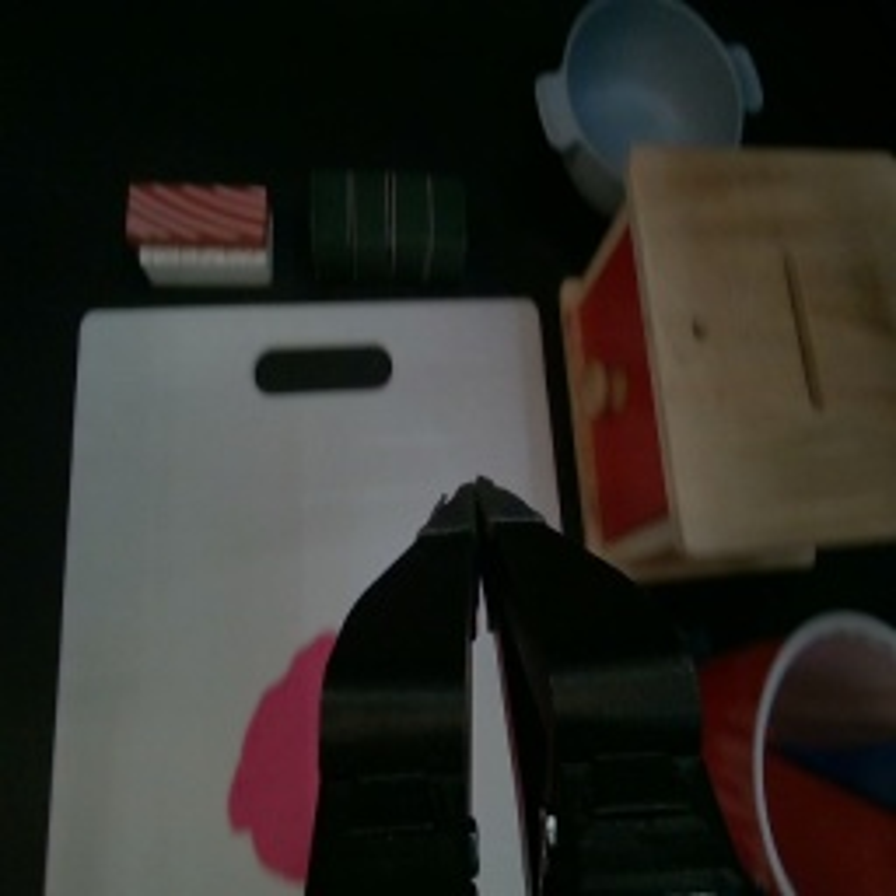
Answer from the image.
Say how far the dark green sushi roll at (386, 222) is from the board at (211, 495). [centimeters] I'd say 16.6 centimeters.
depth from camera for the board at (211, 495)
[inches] The depth is 12.7 inches.
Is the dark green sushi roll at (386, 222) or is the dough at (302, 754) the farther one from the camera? The dark green sushi roll is the more distant one.
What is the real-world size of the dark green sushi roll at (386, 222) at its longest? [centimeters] Probably 10.1 centimeters.
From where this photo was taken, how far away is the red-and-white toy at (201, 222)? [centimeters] Depth: 33.3 centimeters.
